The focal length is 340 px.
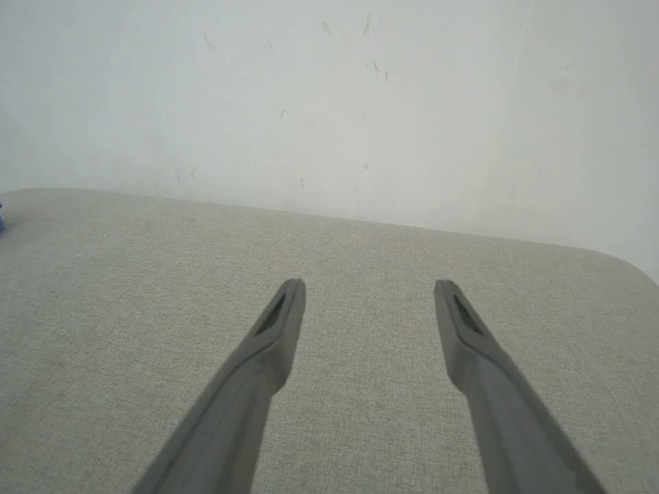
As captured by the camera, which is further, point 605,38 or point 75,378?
point 605,38

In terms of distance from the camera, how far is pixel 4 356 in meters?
0.296

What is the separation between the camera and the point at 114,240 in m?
0.442

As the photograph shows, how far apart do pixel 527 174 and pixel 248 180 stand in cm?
52.5

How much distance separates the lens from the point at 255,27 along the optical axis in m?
0.541

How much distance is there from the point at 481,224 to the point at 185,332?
532 millimetres

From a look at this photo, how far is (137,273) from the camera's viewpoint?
0.379 metres

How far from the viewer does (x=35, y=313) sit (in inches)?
13.10

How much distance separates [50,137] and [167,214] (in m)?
0.471

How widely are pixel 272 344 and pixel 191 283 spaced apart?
30.5 centimetres

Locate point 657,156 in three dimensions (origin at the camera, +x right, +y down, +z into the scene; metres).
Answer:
(0.530, -0.147, 0.474)

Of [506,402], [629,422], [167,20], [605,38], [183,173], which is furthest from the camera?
[183,173]

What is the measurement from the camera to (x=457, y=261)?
41.2cm

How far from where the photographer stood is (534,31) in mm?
439

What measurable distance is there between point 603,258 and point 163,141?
2.642 ft

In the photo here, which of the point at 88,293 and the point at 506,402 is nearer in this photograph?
the point at 506,402

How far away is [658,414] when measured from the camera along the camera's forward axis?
0.233m

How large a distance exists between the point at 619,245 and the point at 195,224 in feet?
2.396

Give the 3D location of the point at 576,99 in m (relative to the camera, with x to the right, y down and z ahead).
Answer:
(0.376, -0.226, 0.467)

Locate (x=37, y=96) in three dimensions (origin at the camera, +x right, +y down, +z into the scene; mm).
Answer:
(-580, -301, 719)

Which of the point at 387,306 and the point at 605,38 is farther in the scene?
the point at 605,38

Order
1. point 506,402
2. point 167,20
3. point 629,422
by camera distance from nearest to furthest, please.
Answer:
1. point 506,402
2. point 629,422
3. point 167,20

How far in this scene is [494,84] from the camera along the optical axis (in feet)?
1.603
